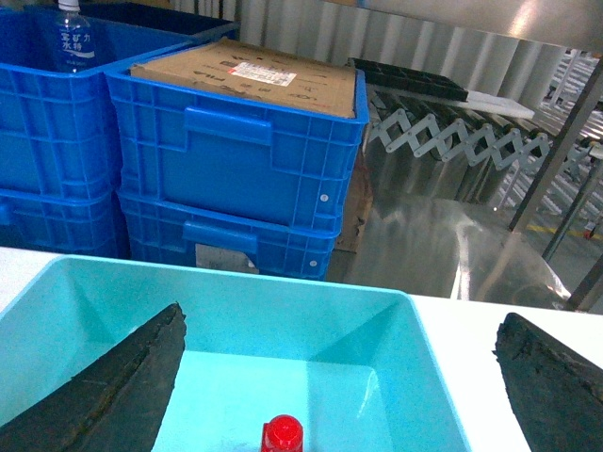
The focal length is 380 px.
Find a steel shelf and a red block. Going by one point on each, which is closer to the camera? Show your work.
Steel shelf: pixel (556, 160), depth ~ 117.1 cm
Red block: pixel (281, 436), depth ~ 26.8 cm
Depths: 26.8 < 117.1
Answer: red block
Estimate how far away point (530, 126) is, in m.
1.472
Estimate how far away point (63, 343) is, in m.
0.326
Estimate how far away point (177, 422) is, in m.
0.318
